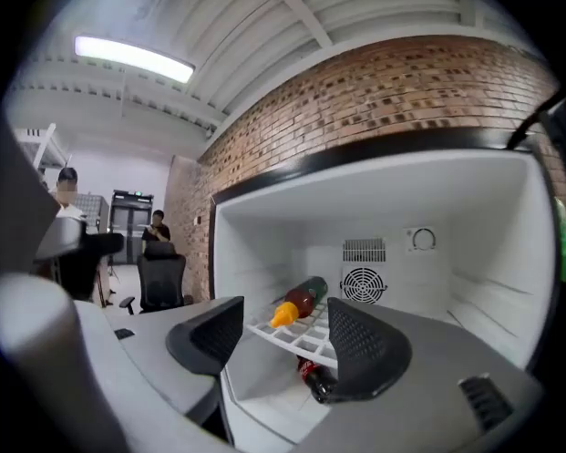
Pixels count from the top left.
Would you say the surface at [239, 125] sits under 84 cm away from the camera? no
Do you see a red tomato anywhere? no
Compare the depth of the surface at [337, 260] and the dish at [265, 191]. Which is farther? not in this picture
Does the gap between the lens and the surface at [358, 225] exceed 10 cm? yes
